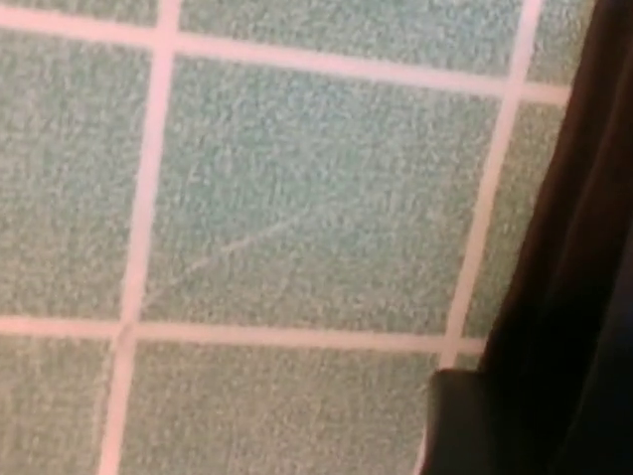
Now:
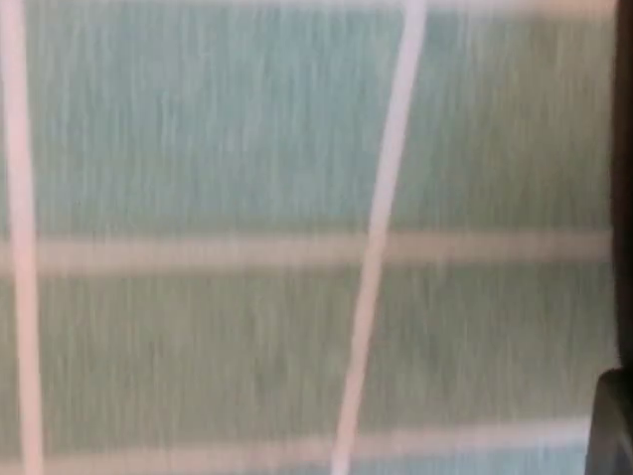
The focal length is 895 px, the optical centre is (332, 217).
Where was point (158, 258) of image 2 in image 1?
out of view
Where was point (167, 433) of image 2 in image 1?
out of view
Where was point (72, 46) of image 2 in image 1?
[168, 385]
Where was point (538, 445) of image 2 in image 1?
out of view
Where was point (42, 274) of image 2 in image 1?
out of view
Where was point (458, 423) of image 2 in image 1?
out of view
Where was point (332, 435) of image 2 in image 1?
out of view
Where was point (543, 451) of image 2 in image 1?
out of view
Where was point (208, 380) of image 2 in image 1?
out of view
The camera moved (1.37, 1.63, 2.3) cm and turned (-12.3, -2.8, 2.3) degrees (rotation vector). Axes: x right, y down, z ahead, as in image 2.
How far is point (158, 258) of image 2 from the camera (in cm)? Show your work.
Same point in image 1: out of view, so can't triangulate
Depth ~ 11.8 cm
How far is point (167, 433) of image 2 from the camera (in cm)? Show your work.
Same point in image 1: out of view, so can't triangulate
Depth ~ 13.3 cm
